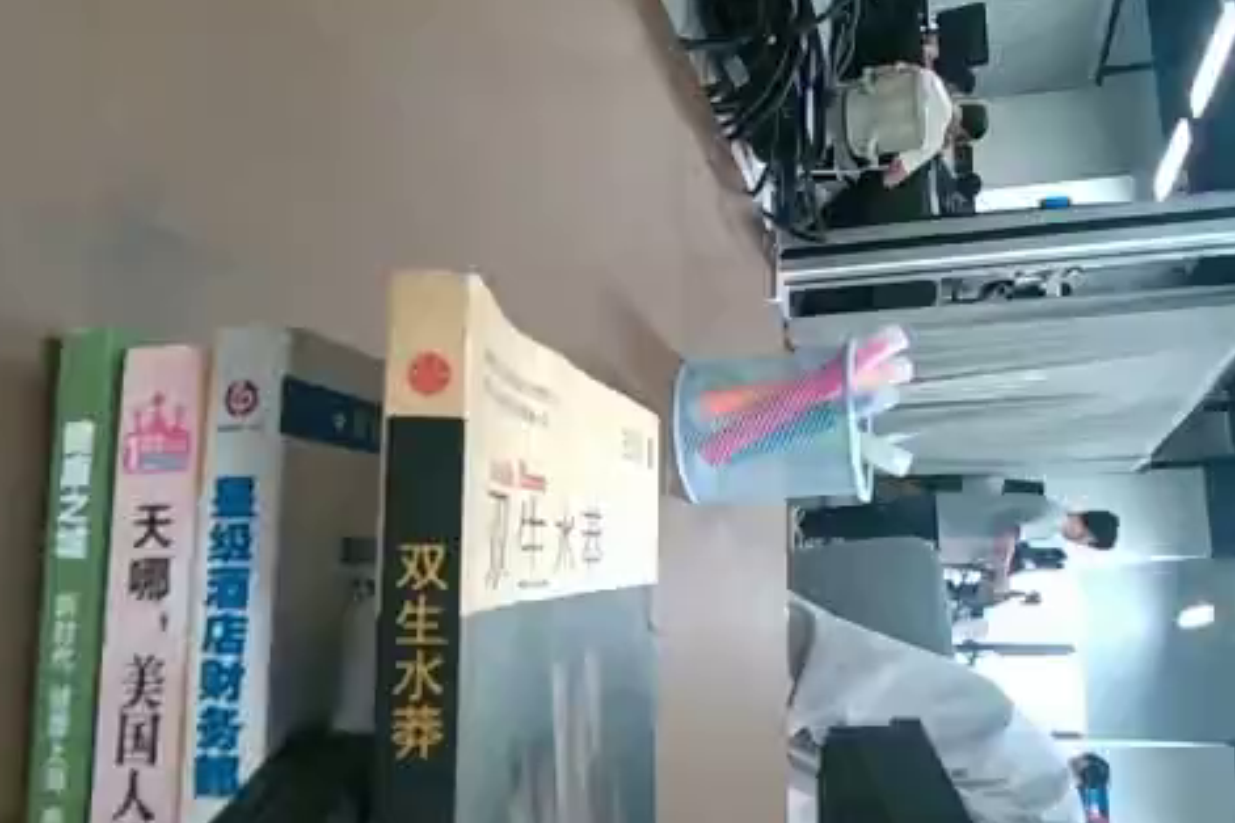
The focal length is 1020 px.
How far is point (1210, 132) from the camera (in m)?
5.429
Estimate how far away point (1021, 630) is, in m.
6.271
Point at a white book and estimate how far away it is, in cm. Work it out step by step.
Position in the image: (287, 504)
Edge pixels: (194, 584), (351, 594)
Size in the image = sqrt((351 - 194)^2 + (594 - 584)^2) = 157 px
Physical size: about 2.6 cm
Depth = focal length * physical size / size in the image = 1020 * 2.6 / 157 = 16.9 cm
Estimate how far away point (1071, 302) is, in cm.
458.8
